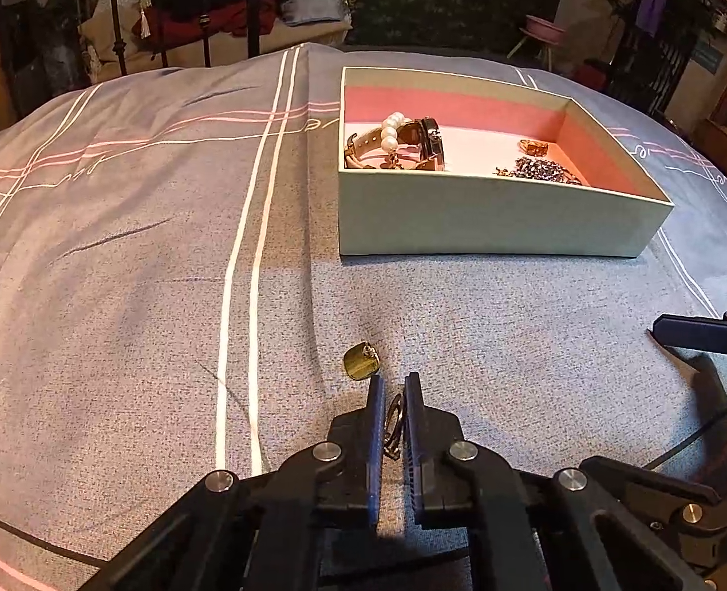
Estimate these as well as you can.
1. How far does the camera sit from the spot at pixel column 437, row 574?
8.4 cm.
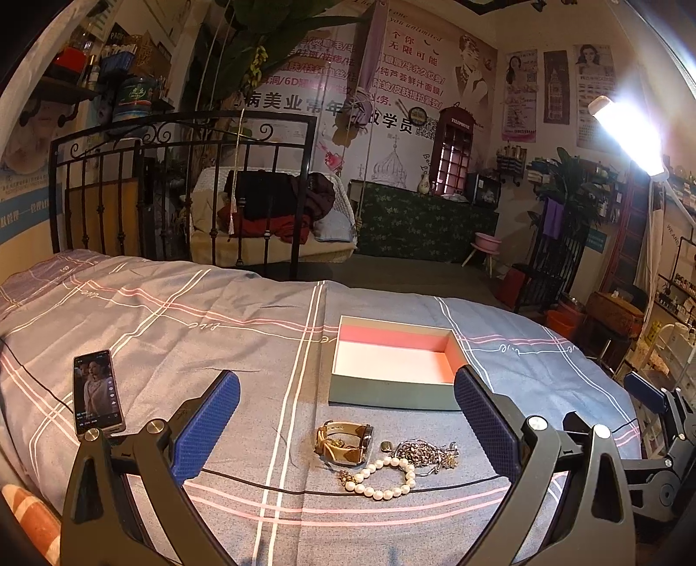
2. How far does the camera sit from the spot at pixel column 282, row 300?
56.8 cm.
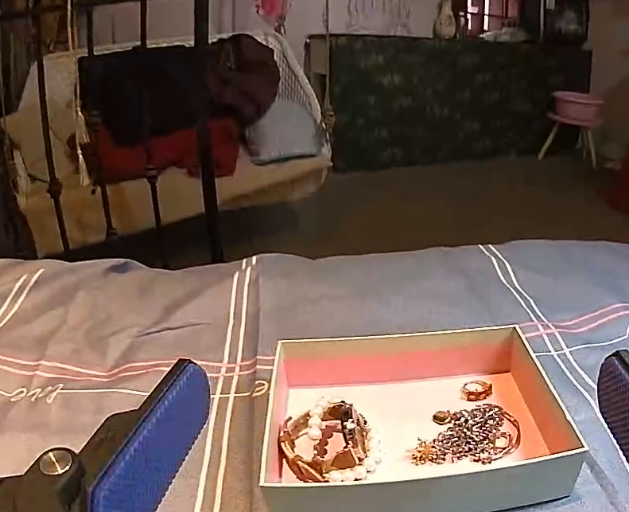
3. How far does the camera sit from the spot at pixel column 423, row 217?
208.5 cm.
